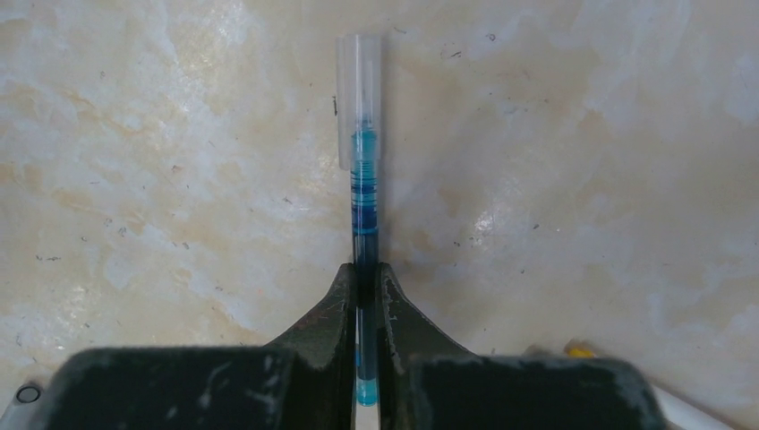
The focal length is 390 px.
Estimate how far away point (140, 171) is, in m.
0.152
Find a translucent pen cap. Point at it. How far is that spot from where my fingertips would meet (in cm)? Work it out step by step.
Where the fingertips would meet: at (369, 271), depth ≈ 14.9 cm
Translucent pen cap: at (359, 47), depth ≈ 12.8 cm
Ahead = object depth - fingertip depth = 12.8 - 14.9 = -2.1 cm
Right of the fingertips ≈ -0.3 cm
Down from the fingertips ≈ -7.7 cm
Distance = √(ahead² + right² + down²) = √((-2.1)² + (-0.3)² + (-7.7)²) = 8.0 cm
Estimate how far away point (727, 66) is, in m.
0.119
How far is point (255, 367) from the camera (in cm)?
3.3
